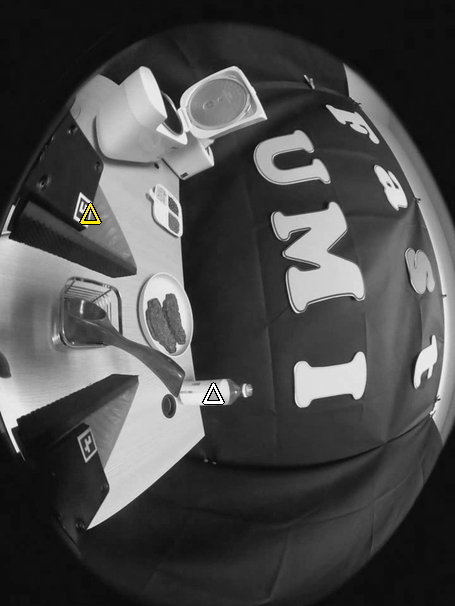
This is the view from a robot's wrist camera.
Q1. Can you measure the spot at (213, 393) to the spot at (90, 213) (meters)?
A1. 0.423 meters

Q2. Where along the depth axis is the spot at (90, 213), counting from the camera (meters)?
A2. 0.073 meters

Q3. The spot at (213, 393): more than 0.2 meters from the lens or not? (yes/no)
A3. Yes

